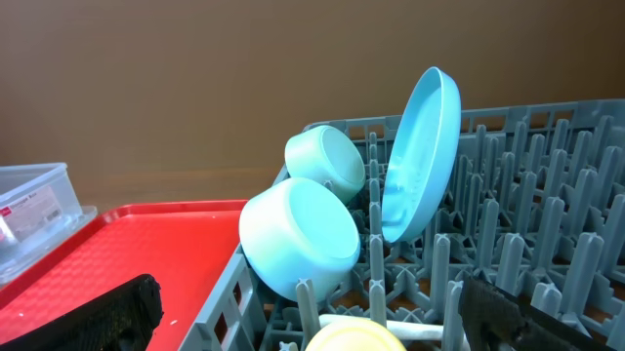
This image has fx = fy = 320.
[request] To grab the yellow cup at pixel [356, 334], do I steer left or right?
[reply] Right, that's it.
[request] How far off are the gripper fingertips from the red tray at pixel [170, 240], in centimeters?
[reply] 42.5 centimeters, roughly.
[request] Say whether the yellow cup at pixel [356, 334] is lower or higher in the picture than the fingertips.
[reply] In the picture, the yellow cup at pixel [356, 334] appears lower than the fingertips.
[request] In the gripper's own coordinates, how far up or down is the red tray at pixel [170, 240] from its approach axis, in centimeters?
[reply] Move the gripper 20.8 centimeters down.
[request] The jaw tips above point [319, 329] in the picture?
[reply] Yes.
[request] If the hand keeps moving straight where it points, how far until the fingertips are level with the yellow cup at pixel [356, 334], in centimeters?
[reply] That'd be 4.7 centimeters.
